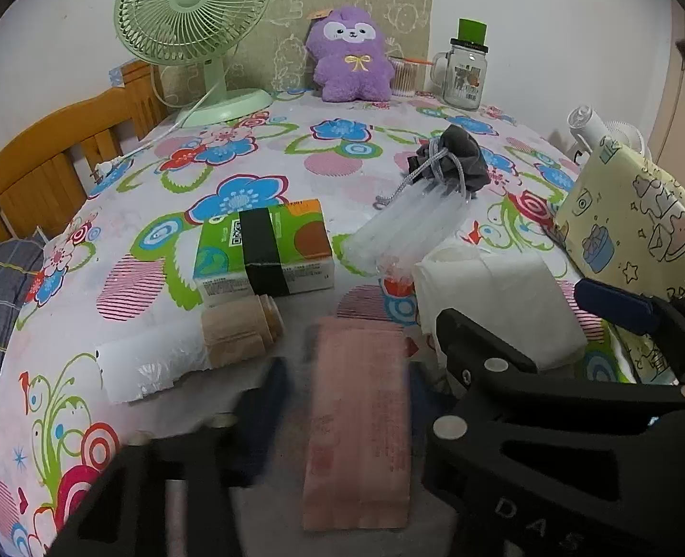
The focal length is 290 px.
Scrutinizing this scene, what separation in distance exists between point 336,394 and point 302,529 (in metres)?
0.058

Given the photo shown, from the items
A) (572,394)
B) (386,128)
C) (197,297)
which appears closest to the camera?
(572,394)

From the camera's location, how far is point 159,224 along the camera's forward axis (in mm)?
201

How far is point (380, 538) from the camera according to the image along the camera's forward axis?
77mm

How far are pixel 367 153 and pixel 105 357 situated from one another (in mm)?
276

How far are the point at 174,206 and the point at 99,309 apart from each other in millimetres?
112

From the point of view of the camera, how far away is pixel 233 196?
0.731 ft

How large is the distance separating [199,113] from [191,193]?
249 mm

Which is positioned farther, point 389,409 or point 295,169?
point 295,169

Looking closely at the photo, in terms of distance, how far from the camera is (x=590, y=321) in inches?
5.64

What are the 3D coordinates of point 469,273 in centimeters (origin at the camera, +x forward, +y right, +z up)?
(13.2, 6.0, 0.3)

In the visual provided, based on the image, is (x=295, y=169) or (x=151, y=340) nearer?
(x=151, y=340)

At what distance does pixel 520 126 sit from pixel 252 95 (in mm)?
499

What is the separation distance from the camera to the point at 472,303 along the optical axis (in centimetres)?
12.3

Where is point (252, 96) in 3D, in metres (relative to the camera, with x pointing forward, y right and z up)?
(0.401, -0.147, 0.299)

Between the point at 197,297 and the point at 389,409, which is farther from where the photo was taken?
the point at 197,297

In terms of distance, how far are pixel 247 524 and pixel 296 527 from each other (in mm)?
19

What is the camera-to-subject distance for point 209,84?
37.3 centimetres

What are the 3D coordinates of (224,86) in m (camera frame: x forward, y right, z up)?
(0.389, -0.197, 0.323)

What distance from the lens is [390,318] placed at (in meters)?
0.147

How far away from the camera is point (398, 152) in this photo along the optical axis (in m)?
0.282

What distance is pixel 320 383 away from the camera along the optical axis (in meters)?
0.114

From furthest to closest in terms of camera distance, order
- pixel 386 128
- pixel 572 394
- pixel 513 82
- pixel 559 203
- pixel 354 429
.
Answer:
pixel 513 82 > pixel 386 128 > pixel 559 203 > pixel 354 429 > pixel 572 394
